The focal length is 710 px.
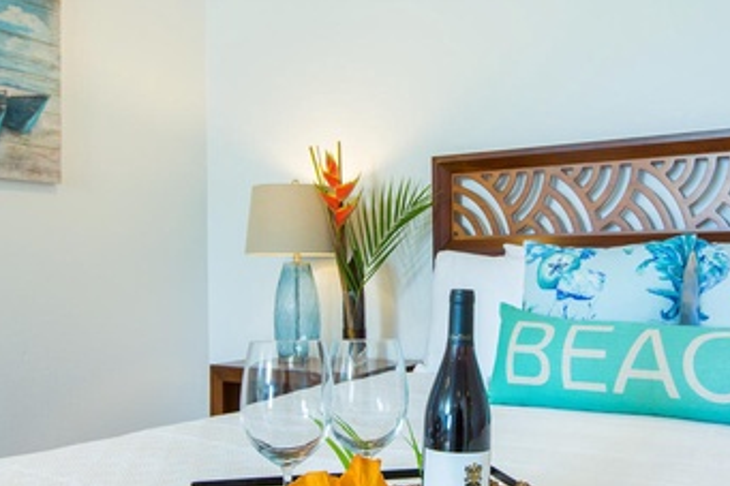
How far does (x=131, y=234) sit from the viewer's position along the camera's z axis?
3035 mm

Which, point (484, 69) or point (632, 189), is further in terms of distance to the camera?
point (484, 69)

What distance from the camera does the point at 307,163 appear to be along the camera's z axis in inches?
122

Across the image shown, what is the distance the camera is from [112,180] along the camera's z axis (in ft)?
9.73

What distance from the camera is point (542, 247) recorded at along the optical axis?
77.3 inches

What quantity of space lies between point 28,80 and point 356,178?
3.96 ft

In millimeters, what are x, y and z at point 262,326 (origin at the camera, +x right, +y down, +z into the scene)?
(-444, 371, 3190)

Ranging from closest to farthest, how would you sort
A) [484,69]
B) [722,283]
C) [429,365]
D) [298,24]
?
[722,283], [429,365], [484,69], [298,24]

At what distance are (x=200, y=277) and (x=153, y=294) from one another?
0.27 meters

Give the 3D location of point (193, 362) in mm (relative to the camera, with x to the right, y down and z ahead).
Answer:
(-765, 546, 3305)

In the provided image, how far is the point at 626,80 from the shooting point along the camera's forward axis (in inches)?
91.7

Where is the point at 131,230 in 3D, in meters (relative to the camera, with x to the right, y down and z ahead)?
(-0.95, -0.05, 3.04)

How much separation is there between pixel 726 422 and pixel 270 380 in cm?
102

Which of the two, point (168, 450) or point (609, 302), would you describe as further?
point (609, 302)

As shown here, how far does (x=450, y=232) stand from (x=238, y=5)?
155 centimetres

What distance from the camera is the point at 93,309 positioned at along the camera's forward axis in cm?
287

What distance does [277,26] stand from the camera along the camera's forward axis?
10.5ft

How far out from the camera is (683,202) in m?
2.12

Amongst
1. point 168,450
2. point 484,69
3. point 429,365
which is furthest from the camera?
point 484,69

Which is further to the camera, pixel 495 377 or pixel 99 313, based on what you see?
pixel 99 313

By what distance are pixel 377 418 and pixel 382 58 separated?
2230 millimetres

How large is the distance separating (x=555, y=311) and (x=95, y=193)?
1.91 m

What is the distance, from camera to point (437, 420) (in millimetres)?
758
